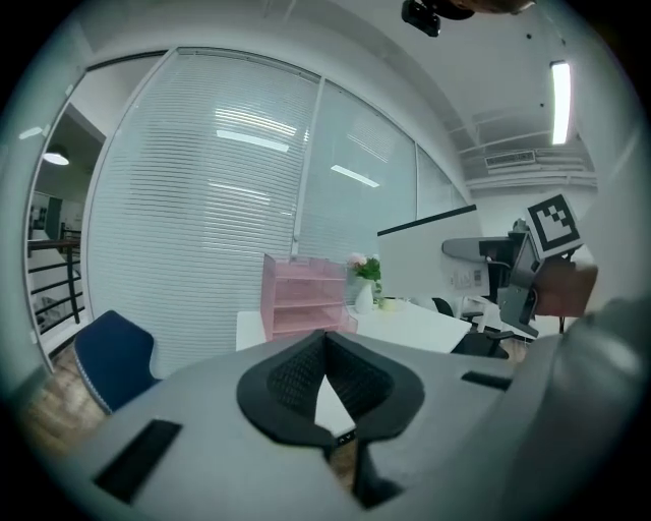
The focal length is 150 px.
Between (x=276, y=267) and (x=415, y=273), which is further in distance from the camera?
(x=276, y=267)

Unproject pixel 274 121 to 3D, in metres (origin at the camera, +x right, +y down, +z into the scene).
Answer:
(-0.289, -0.774, 0.670)

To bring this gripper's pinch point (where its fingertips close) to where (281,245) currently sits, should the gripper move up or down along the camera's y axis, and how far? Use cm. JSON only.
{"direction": "up", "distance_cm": 11.9}

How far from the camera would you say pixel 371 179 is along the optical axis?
102.8cm

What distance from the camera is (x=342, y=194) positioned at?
909mm

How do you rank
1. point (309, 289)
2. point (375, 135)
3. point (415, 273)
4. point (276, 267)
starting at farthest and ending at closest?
point (375, 135), point (309, 289), point (276, 267), point (415, 273)

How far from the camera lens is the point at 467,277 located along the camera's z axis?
190 mm

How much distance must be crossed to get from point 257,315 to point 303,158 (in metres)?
0.861

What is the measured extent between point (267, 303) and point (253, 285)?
0.261 metres

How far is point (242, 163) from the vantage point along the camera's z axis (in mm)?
629

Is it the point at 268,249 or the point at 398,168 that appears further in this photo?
the point at 398,168

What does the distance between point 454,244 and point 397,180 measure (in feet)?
4.101

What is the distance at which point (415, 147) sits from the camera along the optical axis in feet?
4.414

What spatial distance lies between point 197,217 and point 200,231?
0.066 m

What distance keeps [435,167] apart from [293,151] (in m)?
1.975

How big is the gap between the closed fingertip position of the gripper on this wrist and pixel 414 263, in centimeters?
22.1

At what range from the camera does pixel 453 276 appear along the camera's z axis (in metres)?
0.208

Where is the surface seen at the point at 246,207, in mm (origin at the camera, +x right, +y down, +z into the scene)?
(-374, -246, 662)

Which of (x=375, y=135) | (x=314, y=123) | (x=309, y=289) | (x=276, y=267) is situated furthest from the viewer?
(x=375, y=135)

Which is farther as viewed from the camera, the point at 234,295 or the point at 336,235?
the point at 336,235

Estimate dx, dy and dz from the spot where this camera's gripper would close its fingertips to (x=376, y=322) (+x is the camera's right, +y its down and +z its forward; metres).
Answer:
(0.260, 0.278, 0.637)

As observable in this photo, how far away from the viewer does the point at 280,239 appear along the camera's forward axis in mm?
752

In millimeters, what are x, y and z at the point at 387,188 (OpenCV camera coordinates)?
(490, -560, 1115)

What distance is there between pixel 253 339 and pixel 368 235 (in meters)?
0.904

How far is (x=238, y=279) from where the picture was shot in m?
0.664

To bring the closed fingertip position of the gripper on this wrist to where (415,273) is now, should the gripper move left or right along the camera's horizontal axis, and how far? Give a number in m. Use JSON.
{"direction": "right", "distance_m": 0.158}

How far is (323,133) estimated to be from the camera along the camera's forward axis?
2.682 feet
